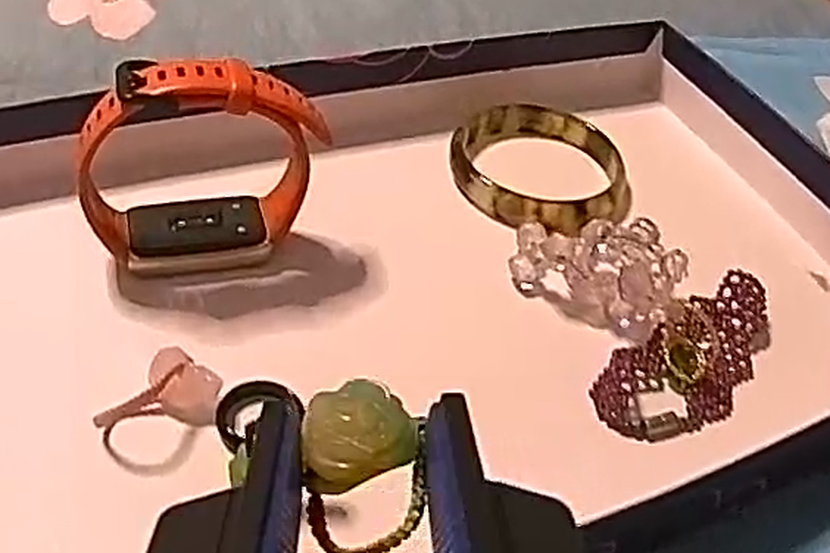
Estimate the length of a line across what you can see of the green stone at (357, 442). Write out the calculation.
True size ≈ 1.4 cm
Edges: (334, 390), (374, 477)
Size in the image = √((374 − 334)² + (477 − 390)²) = 96 px
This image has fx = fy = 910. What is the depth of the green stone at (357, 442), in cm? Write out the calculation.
Distance from the camera = focal length × true size / size in the image = 910 × 1.4 / 96 = 13.3 cm
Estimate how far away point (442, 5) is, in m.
0.560
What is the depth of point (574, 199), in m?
0.285
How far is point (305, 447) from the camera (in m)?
0.122
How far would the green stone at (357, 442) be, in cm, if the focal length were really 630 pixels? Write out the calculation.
Distance from the camera = focal length × true size / size in the image = 630 × 1.4 / 96 = 9.2 cm
